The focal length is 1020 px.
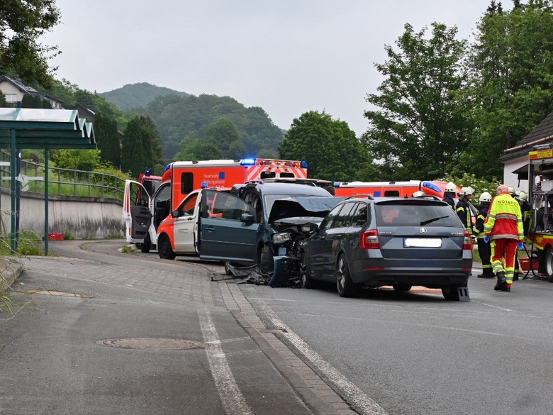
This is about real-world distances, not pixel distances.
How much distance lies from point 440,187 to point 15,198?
13225 mm

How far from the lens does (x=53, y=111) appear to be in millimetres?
18611

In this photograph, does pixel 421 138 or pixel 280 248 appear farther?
pixel 421 138

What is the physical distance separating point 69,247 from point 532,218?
14563 mm

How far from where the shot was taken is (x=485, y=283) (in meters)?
19.8

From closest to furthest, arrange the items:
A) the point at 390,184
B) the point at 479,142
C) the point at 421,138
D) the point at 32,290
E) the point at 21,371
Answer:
1. the point at 21,371
2. the point at 32,290
3. the point at 390,184
4. the point at 479,142
5. the point at 421,138

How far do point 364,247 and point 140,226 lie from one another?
19.1 metres

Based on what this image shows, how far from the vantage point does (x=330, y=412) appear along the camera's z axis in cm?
652

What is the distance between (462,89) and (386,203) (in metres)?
59.2

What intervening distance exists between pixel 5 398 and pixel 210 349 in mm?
2907

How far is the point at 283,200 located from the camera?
2004cm

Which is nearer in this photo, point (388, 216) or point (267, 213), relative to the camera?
point (388, 216)

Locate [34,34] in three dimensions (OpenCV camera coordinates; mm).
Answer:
(-7607, -5439, 32653)

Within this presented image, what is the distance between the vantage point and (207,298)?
15.1 m

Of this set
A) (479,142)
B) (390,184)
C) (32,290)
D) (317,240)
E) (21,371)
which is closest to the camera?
(21,371)

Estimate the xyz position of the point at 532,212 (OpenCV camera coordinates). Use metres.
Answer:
(5.63, 0.11, 22.15)

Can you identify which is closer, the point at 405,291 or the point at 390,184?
the point at 405,291

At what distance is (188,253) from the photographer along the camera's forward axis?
2559 cm

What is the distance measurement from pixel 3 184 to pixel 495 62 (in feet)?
193

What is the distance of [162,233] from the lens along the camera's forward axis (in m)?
26.8

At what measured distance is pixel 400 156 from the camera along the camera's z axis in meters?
77.1

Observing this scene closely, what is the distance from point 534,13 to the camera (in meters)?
59.1

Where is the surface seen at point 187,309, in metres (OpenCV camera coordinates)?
(-1.11, 1.28, 12.78)
